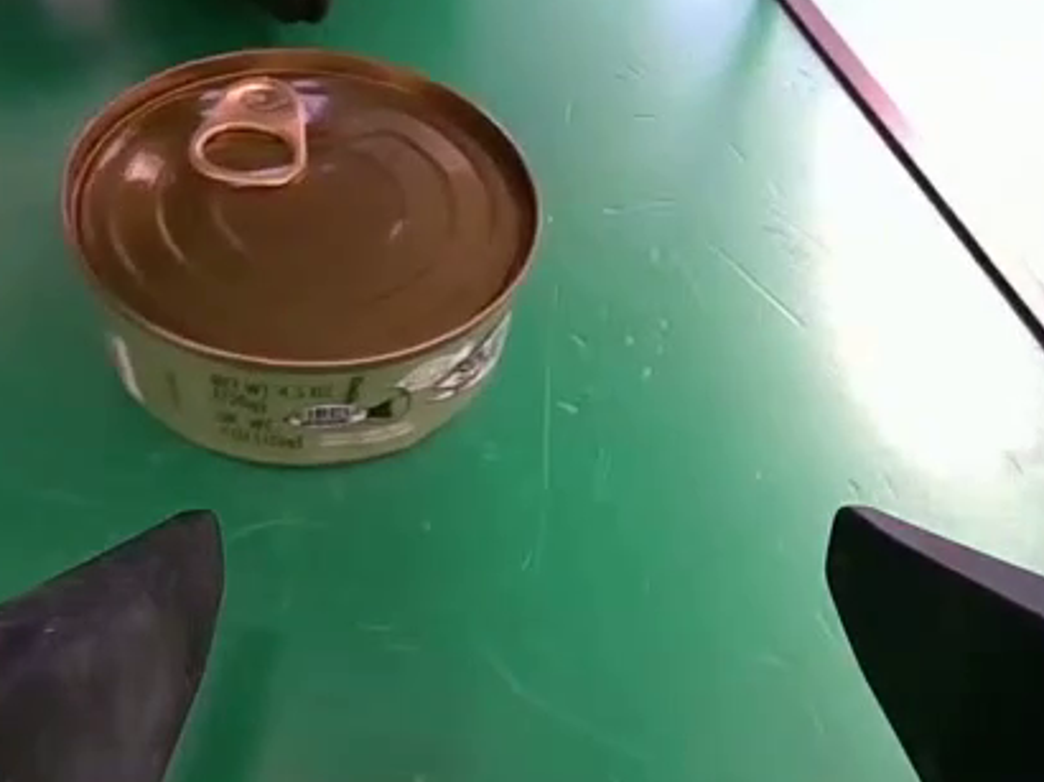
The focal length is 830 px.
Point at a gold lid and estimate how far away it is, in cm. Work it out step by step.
Position in the image: (304, 202)
Edges: (67, 207), (536, 207)
Size in pixels = 536 - 67 = 469 px
Actual size ≈ 8.7 cm
Distance = focal length × actual size / size in pixels = 830 × 8.7 / 469 = 15.4 cm
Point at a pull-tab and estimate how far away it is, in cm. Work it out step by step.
Position in the image: (258, 108)
Edges: (199, 131), (304, 131)
Size in pixels = 304 - 199 = 105 px
Actual size ≈ 2.0 cm
Distance = focal length × actual size / size in pixels = 830 × 2.0 / 105 = 15.8 cm
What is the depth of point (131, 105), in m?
0.162
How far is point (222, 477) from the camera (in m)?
0.154
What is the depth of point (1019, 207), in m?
0.247
